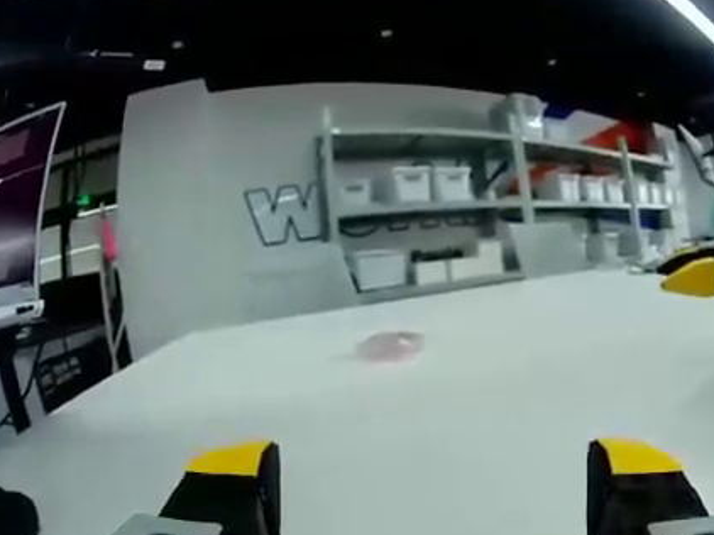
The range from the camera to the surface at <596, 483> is 6.9 cm.
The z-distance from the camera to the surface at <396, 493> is 16.6 cm.
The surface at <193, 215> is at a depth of 265.5 cm.
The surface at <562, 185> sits 285.6 cm from the camera.
